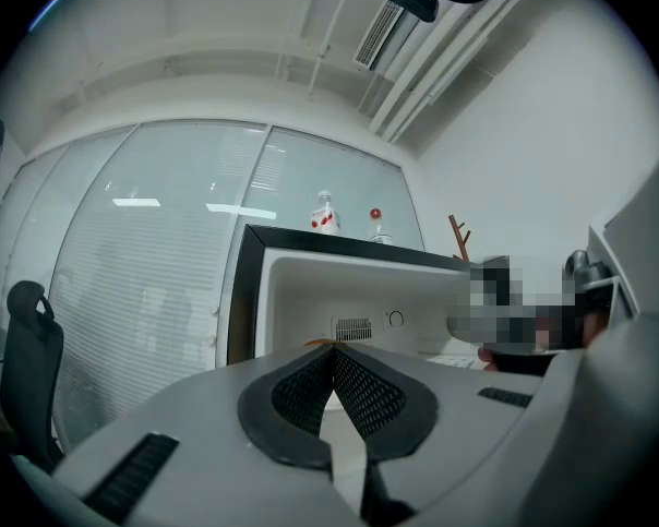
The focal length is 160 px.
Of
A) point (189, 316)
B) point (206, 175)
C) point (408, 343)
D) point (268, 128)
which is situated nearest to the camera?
point (408, 343)

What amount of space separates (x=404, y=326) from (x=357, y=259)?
12.61 inches

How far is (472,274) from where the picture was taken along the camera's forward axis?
0.235 m

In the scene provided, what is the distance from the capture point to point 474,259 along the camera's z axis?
2.787 ft

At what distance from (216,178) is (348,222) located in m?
0.704

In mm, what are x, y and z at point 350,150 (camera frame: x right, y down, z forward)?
(155, -840, 1066)

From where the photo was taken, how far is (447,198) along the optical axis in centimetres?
105.0

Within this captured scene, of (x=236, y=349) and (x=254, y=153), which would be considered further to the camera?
(x=254, y=153)

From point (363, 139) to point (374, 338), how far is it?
146.5 cm

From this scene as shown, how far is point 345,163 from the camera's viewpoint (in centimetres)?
98.9

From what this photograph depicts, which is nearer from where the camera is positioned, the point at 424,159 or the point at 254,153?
the point at 254,153

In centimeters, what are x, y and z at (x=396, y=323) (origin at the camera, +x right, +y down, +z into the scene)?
(16.8, 15.1, 38.2)

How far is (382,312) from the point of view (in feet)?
1.251

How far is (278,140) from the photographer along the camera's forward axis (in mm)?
876

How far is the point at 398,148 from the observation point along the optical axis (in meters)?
1.305

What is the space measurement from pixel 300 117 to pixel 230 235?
1.114 m

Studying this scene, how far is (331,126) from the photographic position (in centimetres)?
108.4

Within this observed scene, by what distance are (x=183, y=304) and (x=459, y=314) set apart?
820 millimetres

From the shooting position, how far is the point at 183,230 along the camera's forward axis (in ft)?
1.804

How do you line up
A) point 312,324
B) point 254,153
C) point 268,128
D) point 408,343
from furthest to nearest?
point 268,128, point 254,153, point 408,343, point 312,324

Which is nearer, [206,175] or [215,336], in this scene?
[215,336]

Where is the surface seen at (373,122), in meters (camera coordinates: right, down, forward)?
(0.388, -1.250, 1.163)

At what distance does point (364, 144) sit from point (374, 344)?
1.394 m
